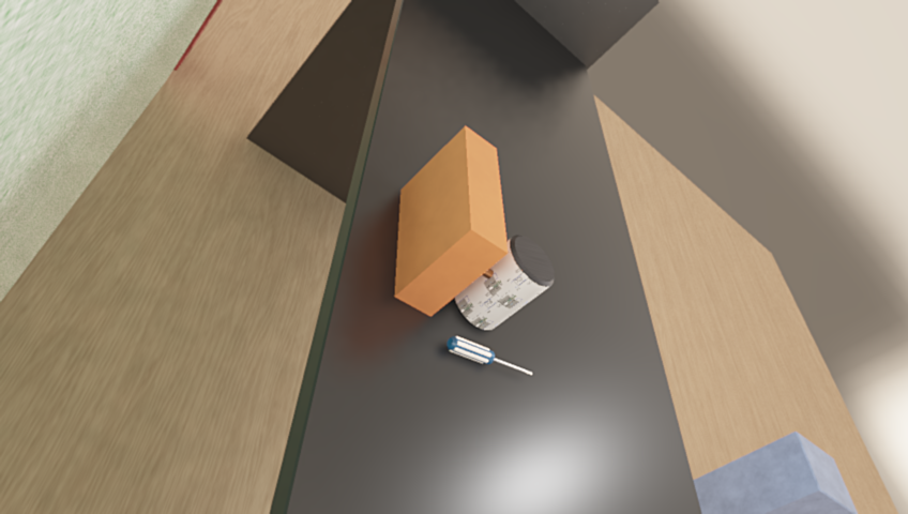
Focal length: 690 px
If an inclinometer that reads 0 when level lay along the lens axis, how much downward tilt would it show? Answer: 31 degrees
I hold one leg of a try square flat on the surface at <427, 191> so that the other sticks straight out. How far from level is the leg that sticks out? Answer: 0 degrees
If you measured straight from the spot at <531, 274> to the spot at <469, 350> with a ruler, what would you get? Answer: 11.3 centimetres
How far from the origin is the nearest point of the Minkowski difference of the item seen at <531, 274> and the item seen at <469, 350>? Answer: 3.6 centimetres
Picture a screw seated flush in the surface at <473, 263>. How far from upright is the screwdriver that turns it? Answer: 90 degrees
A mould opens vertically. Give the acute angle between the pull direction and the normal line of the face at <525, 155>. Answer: 0 degrees
